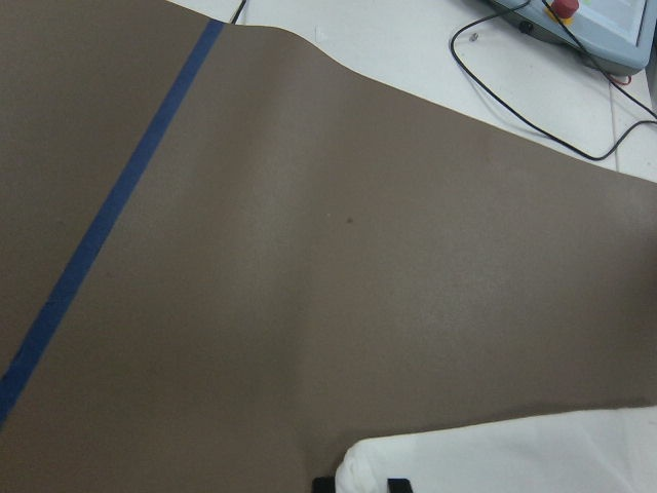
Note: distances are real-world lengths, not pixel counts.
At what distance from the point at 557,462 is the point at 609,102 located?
0.49 meters

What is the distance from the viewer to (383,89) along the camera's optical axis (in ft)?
1.09

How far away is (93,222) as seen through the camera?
238mm

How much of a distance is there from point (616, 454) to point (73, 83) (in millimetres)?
361

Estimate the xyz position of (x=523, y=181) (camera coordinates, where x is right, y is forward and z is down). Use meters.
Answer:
(0.132, 0.326, -0.046)

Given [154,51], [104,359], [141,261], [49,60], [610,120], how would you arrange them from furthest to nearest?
[610,120] → [154,51] → [49,60] → [141,261] → [104,359]

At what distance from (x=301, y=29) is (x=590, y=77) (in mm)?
362

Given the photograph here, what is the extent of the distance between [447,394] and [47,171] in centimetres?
23.4

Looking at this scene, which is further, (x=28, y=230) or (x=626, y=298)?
(x=626, y=298)

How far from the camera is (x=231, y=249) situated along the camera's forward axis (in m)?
0.25

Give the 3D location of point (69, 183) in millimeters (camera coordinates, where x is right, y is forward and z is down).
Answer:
(-133, 244, -34)

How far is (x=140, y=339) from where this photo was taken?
0.717 feet

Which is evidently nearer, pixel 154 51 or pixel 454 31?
pixel 154 51

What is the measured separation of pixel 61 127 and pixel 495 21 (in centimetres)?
53.0

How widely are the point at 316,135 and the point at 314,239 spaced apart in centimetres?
7.5

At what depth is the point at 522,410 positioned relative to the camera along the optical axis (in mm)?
251

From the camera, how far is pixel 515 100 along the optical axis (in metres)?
0.53

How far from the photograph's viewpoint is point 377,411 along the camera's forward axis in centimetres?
23.1

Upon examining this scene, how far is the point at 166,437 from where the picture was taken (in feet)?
0.67

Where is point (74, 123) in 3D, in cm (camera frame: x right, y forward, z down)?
(-13.9, 26.0, -6.8)

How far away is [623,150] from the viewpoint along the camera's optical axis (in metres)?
0.54

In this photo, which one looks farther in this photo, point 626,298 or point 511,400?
point 626,298

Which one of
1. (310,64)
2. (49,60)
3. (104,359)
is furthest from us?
(310,64)
